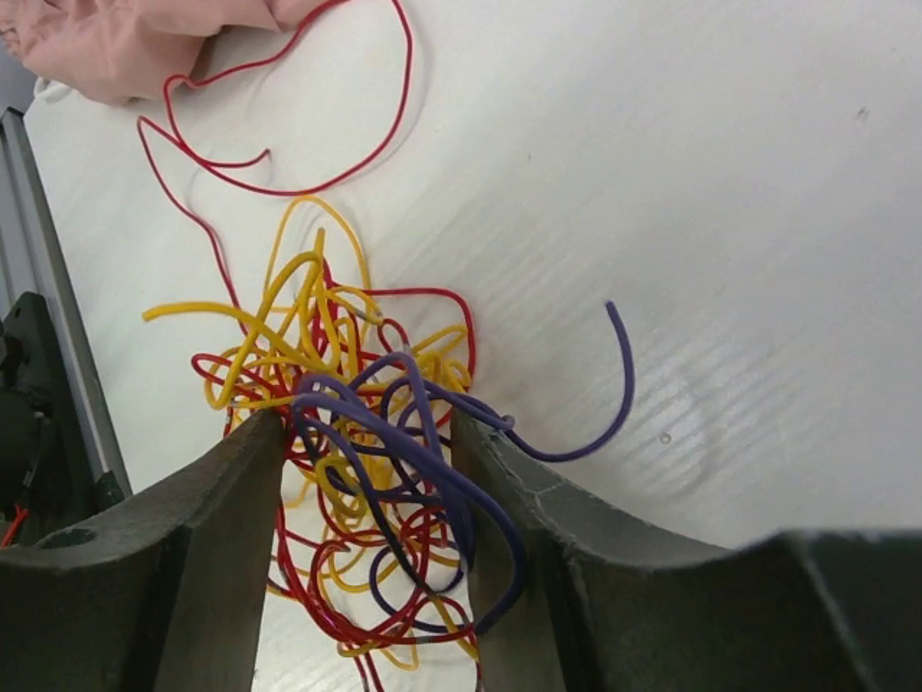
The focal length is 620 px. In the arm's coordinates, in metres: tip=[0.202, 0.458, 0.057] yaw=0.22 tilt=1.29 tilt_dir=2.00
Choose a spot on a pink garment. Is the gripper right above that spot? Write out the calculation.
Pink garment: at (107, 46)
Spot straight below the gripper: (456, 446)
Gap right in the image ~ -0.141 m
Gap up in the image ~ 0.189 m
Image right, in the arm's axes = (cos(yaw), sin(yaw)) = (cos(0.22), sin(0.22)) = (0.976, 0.218)
Image up, in the arm's axes = (-sin(yaw), cos(yaw)) = (-0.218, 0.976)
Move = gap right * image right + gap up * image up = -0.141 * (0.976, 0.218) + 0.189 * (-0.218, 0.976) = (-0.179, 0.154) m
Target = tip + move = (0.202, 0.458) + (-0.179, 0.154) = (0.023, 0.612) m
Distance to move = sqrt((-0.179)**2 + 0.154**2) = 0.236 m
Lined up (within 0.02 m)? 0.236 >= 0.02, so no
